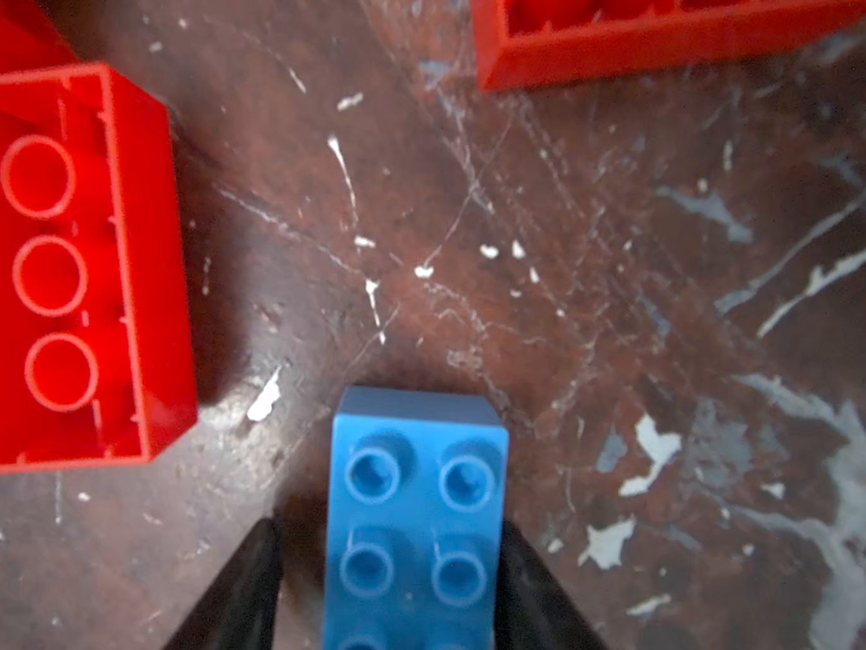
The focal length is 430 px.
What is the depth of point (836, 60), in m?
0.088
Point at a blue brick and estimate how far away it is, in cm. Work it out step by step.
Pixel: (417, 446)
Edges: (327, 529), (499, 539)
Size in pixels = √((499 − 327)² + (539 − 529)²) = 172 px
True size ≈ 3.1 cm
Depth = focal length × true size / size in pixels = 430 × 3.1 / 172 = 7.8 cm
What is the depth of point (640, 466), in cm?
9.6
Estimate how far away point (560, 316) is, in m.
0.094
